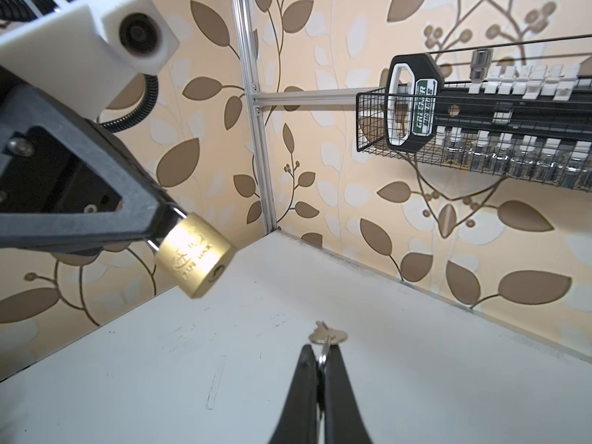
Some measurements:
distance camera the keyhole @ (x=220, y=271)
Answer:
10.6 centimetres.
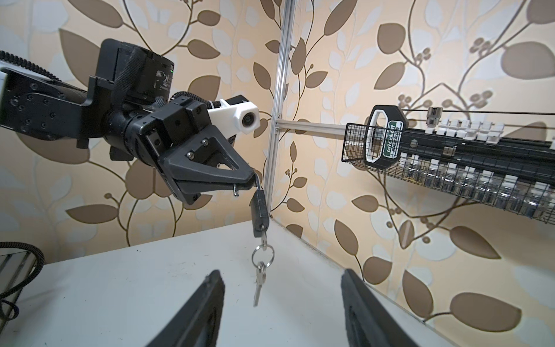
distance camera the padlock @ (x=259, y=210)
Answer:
17.4 centimetres.
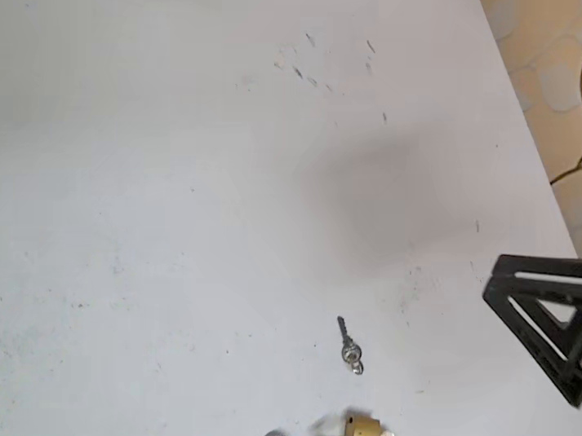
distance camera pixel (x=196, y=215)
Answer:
38.1 centimetres.
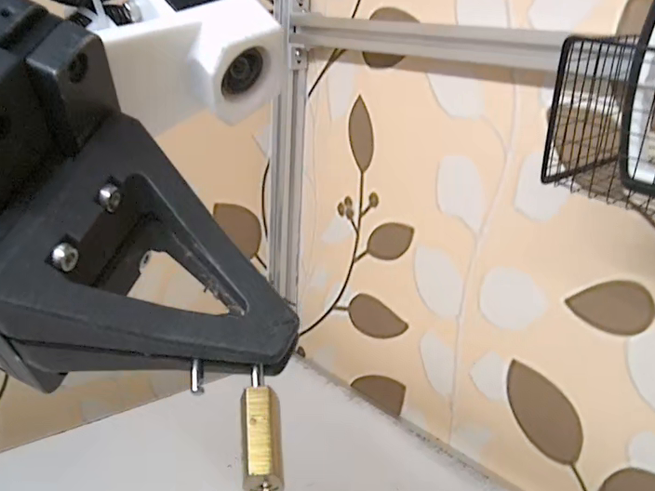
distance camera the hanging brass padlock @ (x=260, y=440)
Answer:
16.3 centimetres.
